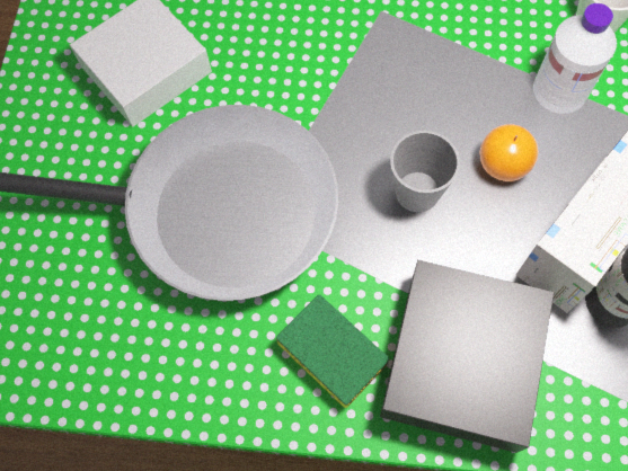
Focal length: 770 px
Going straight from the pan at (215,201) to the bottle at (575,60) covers 44 centimetres.
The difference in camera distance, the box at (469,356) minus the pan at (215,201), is -13 centimetres.
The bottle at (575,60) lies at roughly 85 centimetres from the camera.
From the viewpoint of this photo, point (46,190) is 86 centimetres away.
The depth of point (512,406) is 77 centimetres.
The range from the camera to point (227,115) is 92 centimetres.
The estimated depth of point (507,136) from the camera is 87 centimetres.
